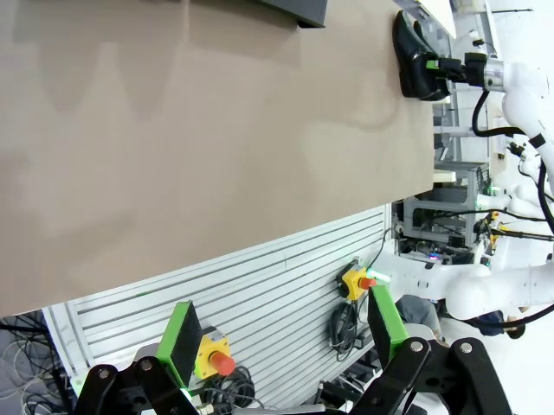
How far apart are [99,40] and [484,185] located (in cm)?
300.6

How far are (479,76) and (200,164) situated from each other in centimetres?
72.5

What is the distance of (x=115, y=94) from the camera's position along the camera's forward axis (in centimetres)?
31.7

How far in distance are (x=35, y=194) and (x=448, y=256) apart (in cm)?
289.8

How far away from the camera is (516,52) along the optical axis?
9.188ft

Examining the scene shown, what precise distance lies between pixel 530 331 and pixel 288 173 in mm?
3232

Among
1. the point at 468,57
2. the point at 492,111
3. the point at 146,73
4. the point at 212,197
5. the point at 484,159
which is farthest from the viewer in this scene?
the point at 484,159

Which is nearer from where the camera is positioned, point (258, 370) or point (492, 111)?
point (258, 370)

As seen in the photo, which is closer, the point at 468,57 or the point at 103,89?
the point at 103,89

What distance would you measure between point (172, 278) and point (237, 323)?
0.20 metres

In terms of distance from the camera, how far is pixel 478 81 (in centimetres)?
65.6

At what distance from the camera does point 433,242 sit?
2.67 m

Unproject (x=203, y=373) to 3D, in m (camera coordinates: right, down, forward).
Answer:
(-0.147, 0.313, 0.546)

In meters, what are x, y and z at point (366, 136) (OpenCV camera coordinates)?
(0.197, -0.173, 0.676)

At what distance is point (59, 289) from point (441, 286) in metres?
0.91

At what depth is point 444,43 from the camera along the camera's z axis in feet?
11.56

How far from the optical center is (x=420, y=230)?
8.749ft

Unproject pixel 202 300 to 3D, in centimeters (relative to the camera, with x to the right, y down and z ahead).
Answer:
(-15.2, 17.6, 59.9)

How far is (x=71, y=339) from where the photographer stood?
1.372 ft

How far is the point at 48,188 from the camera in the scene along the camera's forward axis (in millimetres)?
278

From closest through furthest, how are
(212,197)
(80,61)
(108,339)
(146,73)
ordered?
1. (80,61)
2. (146,73)
3. (212,197)
4. (108,339)

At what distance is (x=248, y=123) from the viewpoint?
45.3 centimetres

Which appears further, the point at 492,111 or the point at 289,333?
the point at 492,111
